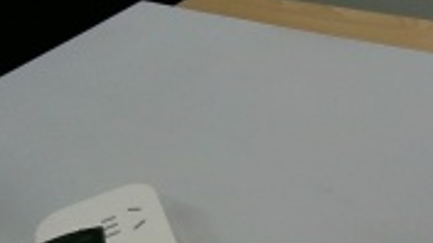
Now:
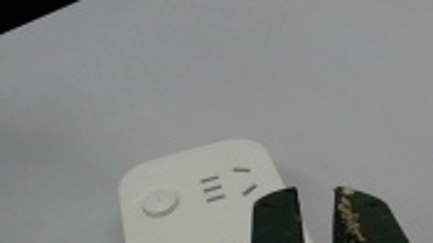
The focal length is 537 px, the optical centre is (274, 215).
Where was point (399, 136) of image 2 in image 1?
[276, 167]
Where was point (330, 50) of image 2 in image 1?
[227, 98]
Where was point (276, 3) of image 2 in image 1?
[185, 59]
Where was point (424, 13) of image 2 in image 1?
[307, 58]
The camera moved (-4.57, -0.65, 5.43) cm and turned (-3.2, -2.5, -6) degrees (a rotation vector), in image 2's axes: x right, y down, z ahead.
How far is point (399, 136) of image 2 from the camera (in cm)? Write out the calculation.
In image 1: (276, 167)
Lens distortion: small
Corrected for the turn = (276, 167) rotated by (3.2, 2.5, 6) degrees = (306, 138)
Parallax in x = 306 - 399 = -93 px
Pixels from centre = 306 - 274 = 32 px
Depth = (focal length · move right - pixels from centre · move ahead) / parallax = (537 · (-4.57) - 32 · 5.43) / (-93) = (-2454.09 - 173.76) / (-93) = -2627.85 / (-93) = 28.3 cm
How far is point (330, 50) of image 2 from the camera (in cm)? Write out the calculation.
In image 1: (227, 98)
Lens distortion: small
Corrected for the turn = (227, 98) rotated by (3.2, 2.5, 6) degrees = (264, 63)
Parallax in x = 264 - 330 = -66 px
Pixels from centre = 264 - 274 = -10 px
Depth = (focal length · move right - pixels from centre · move ahead) / parallax = (537 · (-4.57) - (-10) · 5.43) / (-66) = (-2454.09 - (-54.3)) / (-66) = -2399.79 / (-66) = 36.4 cm
